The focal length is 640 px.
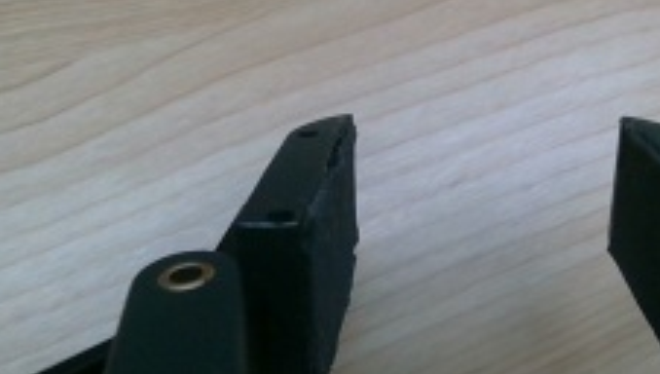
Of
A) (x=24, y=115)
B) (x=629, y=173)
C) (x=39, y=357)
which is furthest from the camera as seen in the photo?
(x=24, y=115)

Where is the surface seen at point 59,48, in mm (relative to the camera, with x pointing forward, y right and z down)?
(142, -56, -30)

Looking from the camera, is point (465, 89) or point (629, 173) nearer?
point (629, 173)

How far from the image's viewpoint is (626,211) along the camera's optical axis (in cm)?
8.4

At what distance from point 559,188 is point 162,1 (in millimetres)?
97

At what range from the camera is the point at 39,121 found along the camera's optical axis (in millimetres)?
134

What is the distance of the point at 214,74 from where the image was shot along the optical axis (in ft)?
0.455

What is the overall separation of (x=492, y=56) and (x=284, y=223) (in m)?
0.088

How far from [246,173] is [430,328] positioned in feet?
0.152

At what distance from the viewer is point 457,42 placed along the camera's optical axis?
143 mm

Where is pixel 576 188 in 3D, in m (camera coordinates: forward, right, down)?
(0.126, 0.051, 0.000)

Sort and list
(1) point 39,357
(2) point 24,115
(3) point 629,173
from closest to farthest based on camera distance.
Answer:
(3) point 629,173
(1) point 39,357
(2) point 24,115

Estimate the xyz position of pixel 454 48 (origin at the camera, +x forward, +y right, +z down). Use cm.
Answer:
(14.2, 2.9, -3.2)

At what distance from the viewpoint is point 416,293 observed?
11.8 centimetres

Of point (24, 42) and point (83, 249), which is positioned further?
point (24, 42)

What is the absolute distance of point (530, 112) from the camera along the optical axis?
0.135 m

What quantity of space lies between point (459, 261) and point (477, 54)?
51 mm

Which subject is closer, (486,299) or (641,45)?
(486,299)

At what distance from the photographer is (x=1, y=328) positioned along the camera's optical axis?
0.381 ft

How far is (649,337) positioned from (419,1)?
0.089m

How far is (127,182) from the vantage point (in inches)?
5.03

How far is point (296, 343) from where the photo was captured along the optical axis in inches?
2.96

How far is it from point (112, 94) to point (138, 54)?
1.1 centimetres
